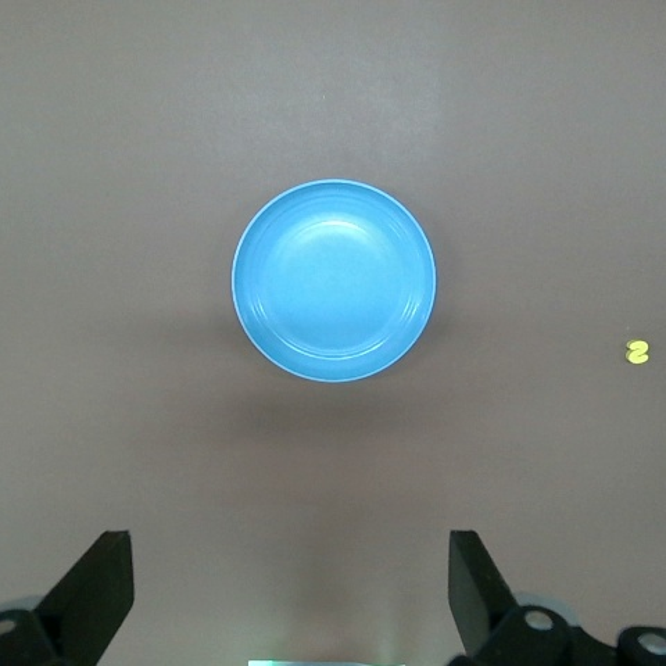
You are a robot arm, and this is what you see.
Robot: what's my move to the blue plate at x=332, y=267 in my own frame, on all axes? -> right 16 millimetres; up 101 millimetres; forward 379 millimetres
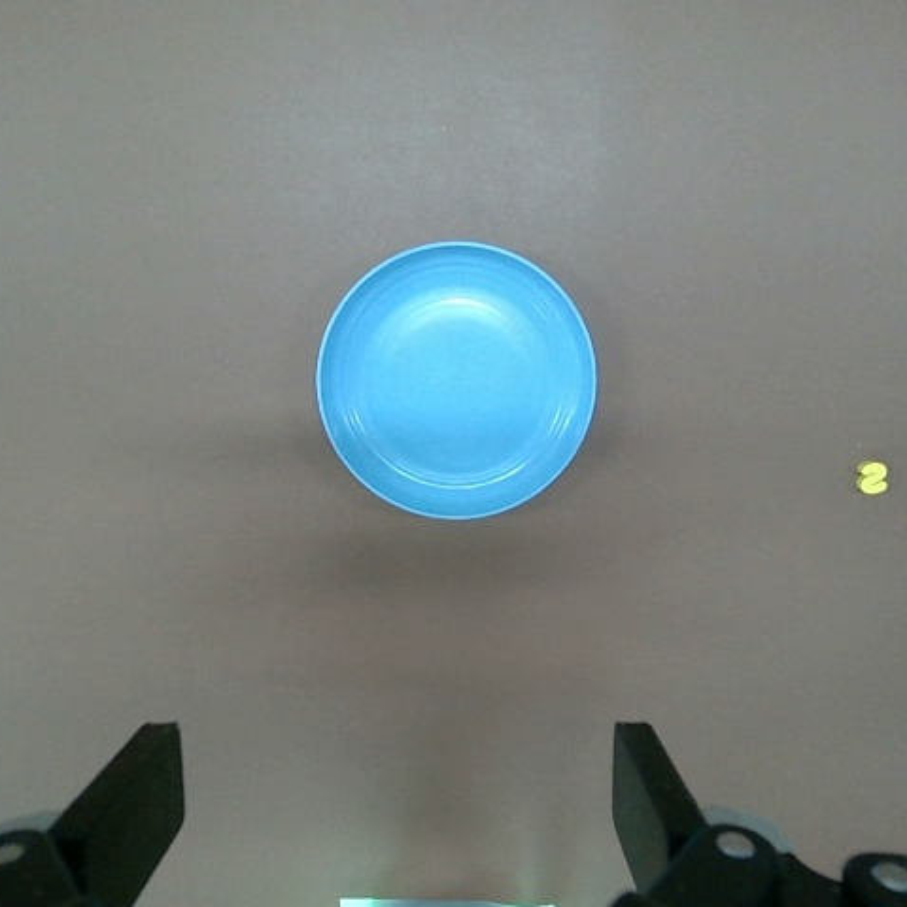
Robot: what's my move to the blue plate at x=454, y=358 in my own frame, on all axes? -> right 16 millimetres; up 105 millimetres; forward 375 millimetres
